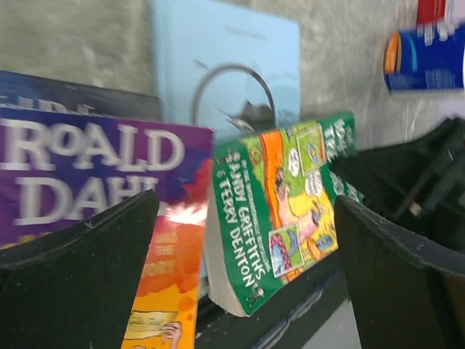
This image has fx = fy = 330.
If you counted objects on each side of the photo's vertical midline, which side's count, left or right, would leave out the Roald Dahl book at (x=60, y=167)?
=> Right.
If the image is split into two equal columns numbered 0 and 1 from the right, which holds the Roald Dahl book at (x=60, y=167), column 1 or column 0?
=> Column 1.
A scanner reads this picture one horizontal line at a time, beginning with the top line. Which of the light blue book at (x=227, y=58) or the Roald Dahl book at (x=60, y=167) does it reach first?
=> The light blue book.
